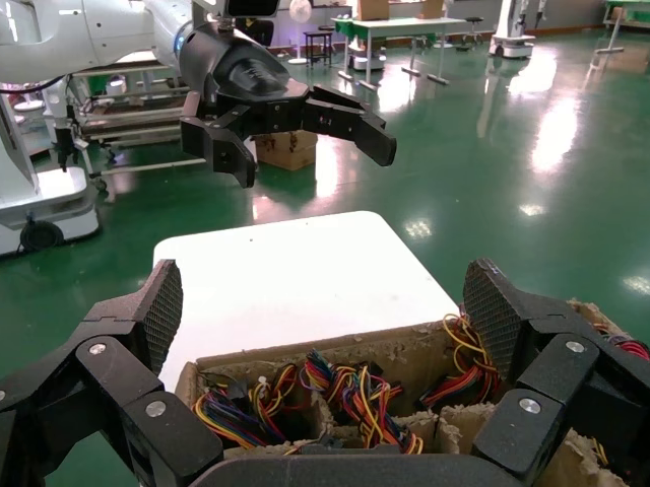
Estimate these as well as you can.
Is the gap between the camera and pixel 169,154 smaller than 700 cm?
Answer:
Yep.
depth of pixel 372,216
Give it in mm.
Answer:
Looking through the camera, pixel 372,216 is about 1153 mm away.
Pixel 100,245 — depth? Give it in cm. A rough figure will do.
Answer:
The range from the camera to pixel 100,245 is 219 cm.
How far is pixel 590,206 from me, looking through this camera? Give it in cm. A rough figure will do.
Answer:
The distance between the lens and pixel 590,206 is 263 cm.
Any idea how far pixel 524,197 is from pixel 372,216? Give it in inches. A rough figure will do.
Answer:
Measured in 3D, the distance from pixel 524,197 to pixel 372,216 is 75 in.
